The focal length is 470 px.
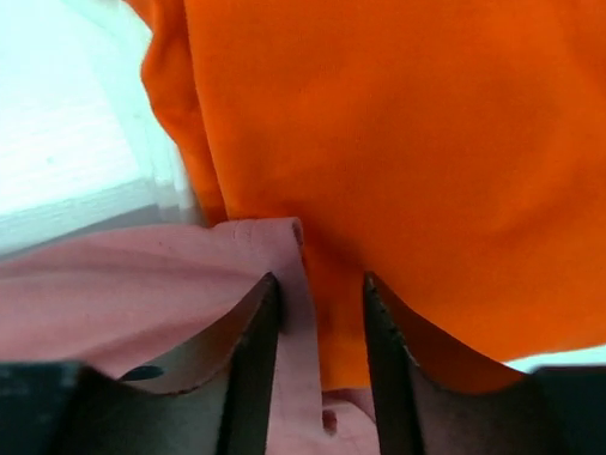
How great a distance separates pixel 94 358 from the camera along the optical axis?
205 mm

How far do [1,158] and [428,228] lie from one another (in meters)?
0.183

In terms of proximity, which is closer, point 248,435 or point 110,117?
point 248,435

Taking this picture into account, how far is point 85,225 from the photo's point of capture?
21.6cm

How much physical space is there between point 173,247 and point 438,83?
4.39 inches

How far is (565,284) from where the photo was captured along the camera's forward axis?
150mm

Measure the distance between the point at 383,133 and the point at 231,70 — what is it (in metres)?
0.050

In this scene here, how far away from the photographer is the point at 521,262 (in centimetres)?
15.1

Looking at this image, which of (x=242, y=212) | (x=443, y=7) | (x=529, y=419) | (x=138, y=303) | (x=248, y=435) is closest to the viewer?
(x=529, y=419)

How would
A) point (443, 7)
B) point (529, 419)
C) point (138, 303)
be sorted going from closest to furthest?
point (529, 419)
point (443, 7)
point (138, 303)

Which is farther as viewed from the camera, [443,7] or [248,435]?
[443,7]

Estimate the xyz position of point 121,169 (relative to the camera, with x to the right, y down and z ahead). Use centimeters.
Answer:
(-7.8, -2.5, 20.7)

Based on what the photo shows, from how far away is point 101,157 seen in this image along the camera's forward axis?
20.6 centimetres

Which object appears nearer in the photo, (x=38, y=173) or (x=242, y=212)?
(x=242, y=212)

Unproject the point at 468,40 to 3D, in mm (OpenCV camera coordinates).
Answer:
(49, -55, 135)

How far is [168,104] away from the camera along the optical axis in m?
0.157

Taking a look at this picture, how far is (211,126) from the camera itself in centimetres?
15.0

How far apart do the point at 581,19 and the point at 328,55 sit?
0.249 feet

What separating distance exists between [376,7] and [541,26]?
5.0 cm

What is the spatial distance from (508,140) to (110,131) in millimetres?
157

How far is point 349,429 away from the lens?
9.55 inches

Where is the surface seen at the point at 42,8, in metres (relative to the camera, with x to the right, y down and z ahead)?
(-0.103, -0.086, 0.188)

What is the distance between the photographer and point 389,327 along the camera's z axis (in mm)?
98
